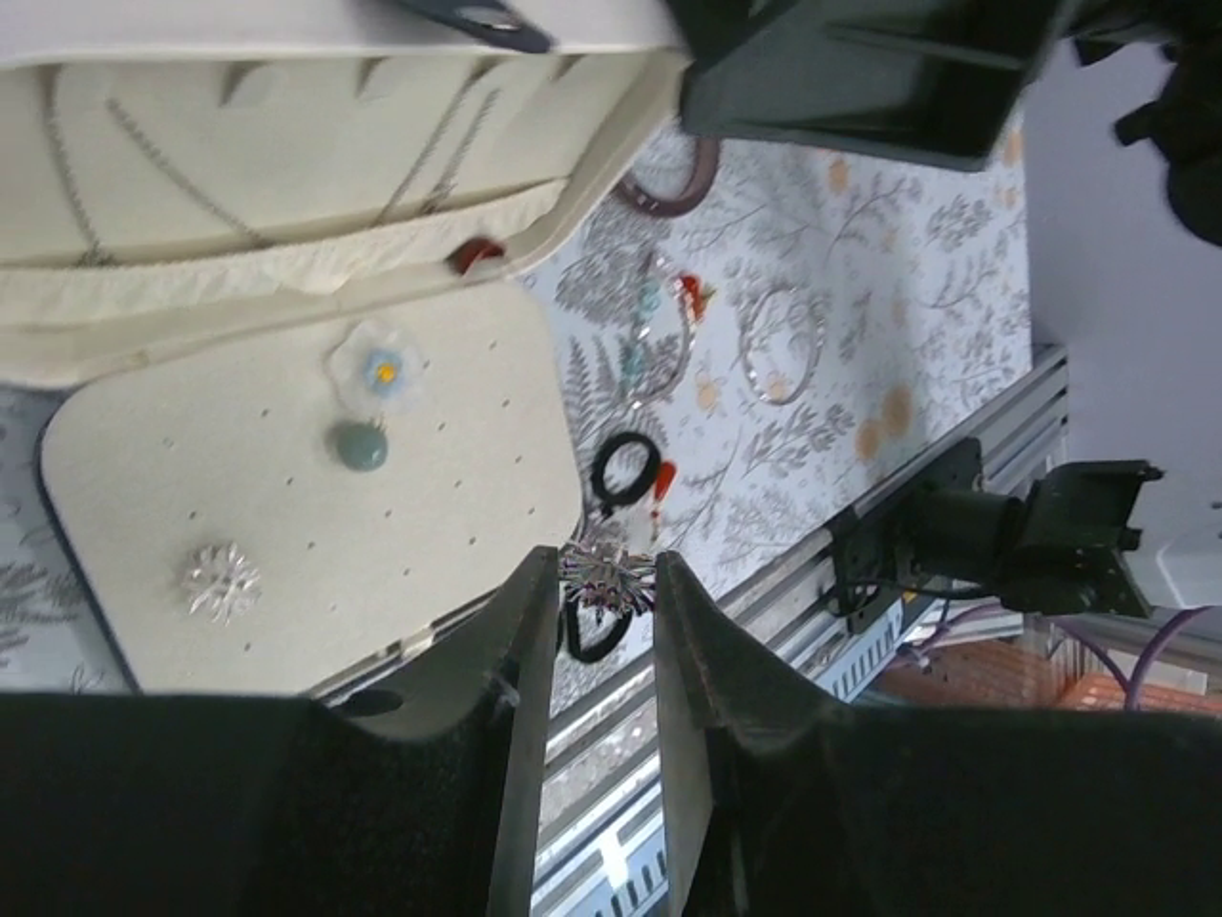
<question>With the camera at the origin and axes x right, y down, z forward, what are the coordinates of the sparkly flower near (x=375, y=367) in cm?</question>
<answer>[-7.0, -2.9, 21.5]</answer>
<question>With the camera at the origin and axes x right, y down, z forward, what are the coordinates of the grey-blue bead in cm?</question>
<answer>[-7.3, -0.6, 21.5]</answer>
